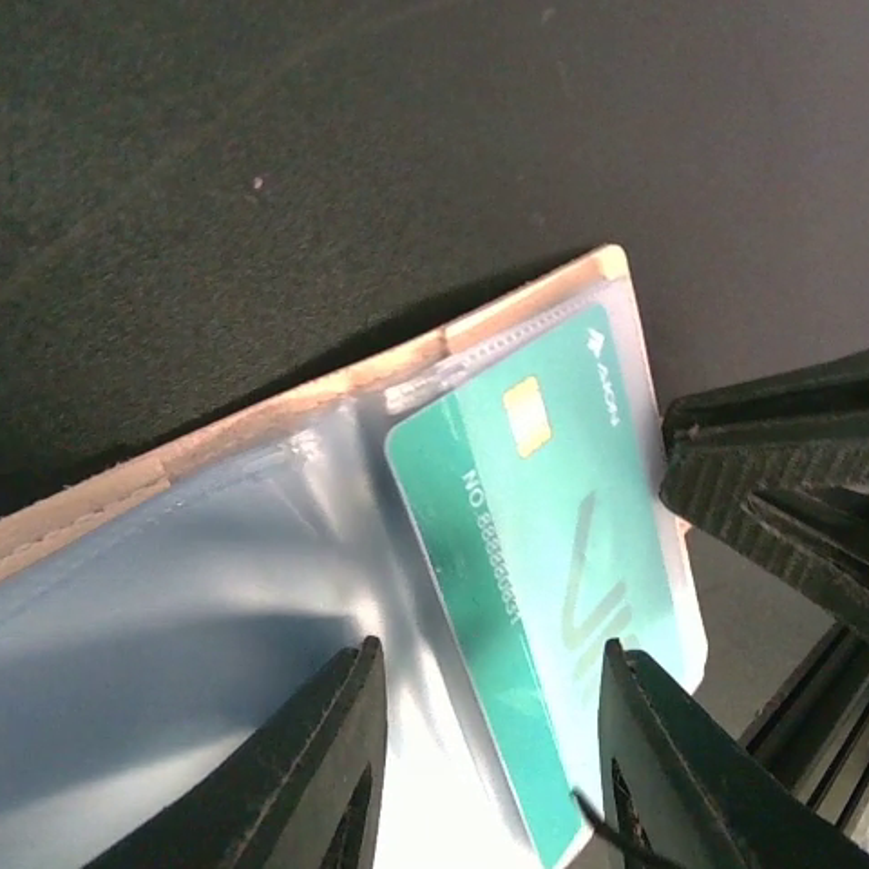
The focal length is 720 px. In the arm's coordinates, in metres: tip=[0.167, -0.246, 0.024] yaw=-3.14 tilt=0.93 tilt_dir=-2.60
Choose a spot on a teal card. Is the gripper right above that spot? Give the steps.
Teal card: pixel (520, 471)
Where the gripper would land: (418, 661)
Error right in the image ~ 0.016 m
Error up in the image ~ 0.028 m
Image right, in the arm's axes = (cos(yaw), sin(yaw)) = (cos(-3.14), sin(-3.14)) = (-1.000, -0.002)
Image up, in the arm's axes = (-sin(yaw), cos(yaw)) = (0.002, -1.000)
Move = error right * image right + error up * image up = 0.016 * (-1.000, -0.002) + 0.028 * (0.002, -1.000) = (-0.016, -0.028) m
New position = tip + move = (0.167, -0.246) + (-0.016, -0.028) = (0.151, -0.274) m
Distance to move = sqrt((-0.016)**2 + (-0.028)**2) = 0.032 m
Lined up (within 0.02 m)? 0.032 >= 0.02, so no
